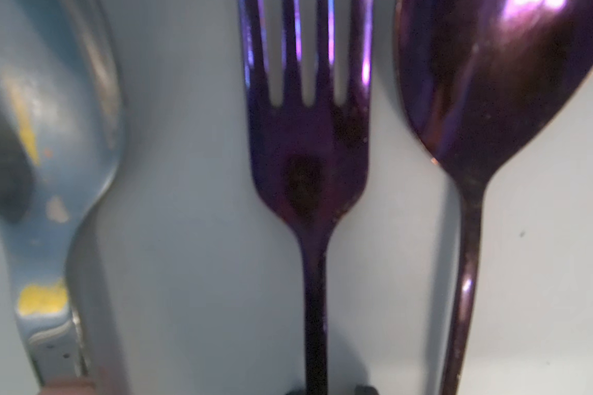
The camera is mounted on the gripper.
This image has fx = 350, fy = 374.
Q1. Exchanging the silver spoon at x=18, y=128 with the purple fork at x=306, y=139, does the purple fork at x=306, y=139 travel toward the image's left or right side?
A1. left

Q2. Horizontally speaking, is the purple fork at x=306, y=139 between the silver spoon at x=18, y=128 and the left edge of the image?
A2. no

